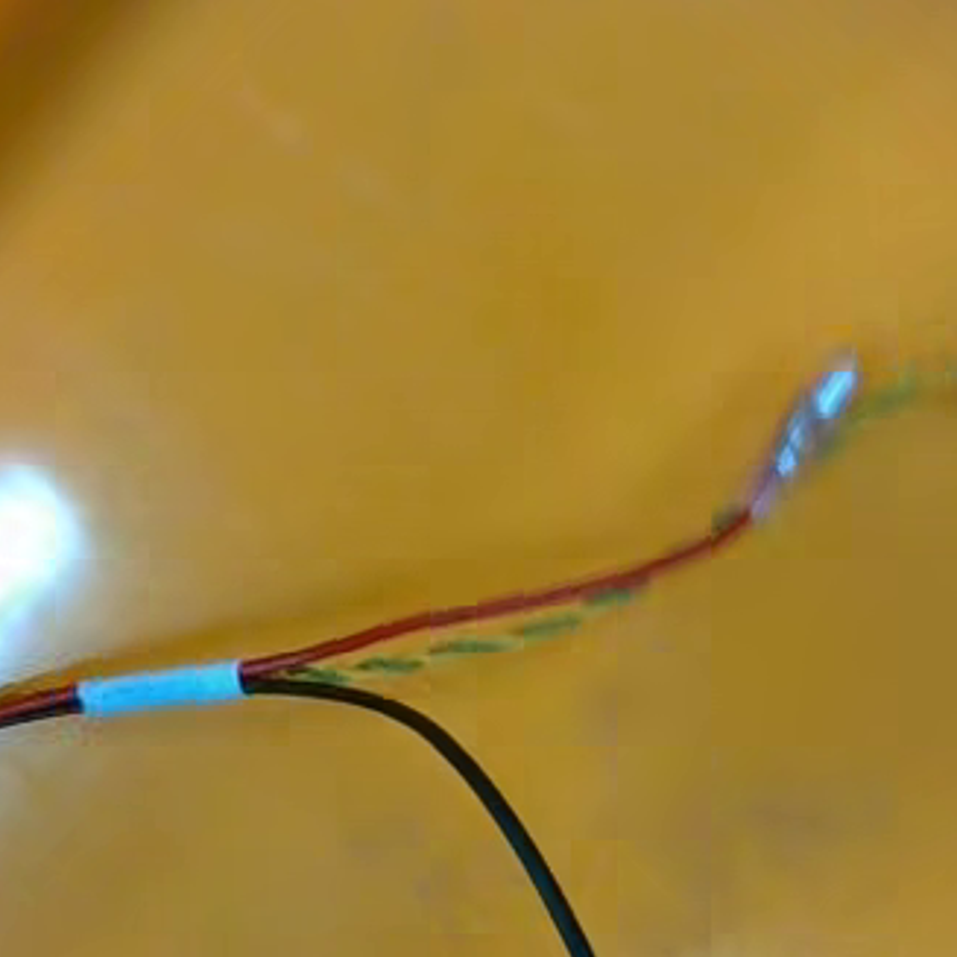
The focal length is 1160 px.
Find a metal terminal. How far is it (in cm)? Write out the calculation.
Location: (823, 414)
Endpoints: (752, 516), (856, 360)
Size in the image = √((856 - 752)² + (516 - 360)²) = 187 px
True size ≈ 2.5 cm
Distance = focal length · true size / size in the image = 1160 · 2.5 / 187 = 15.5 cm
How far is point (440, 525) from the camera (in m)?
0.15
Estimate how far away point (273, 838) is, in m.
0.16
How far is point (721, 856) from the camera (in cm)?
16.7
